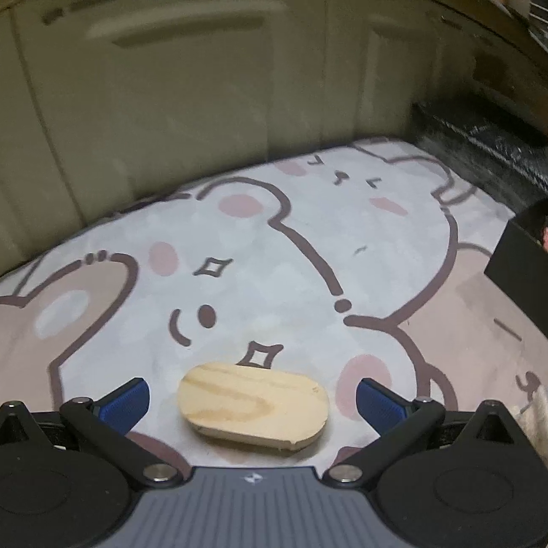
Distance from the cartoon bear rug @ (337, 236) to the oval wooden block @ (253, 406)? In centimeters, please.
19.4

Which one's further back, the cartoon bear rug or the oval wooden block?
cartoon bear rug

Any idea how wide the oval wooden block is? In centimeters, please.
4.7

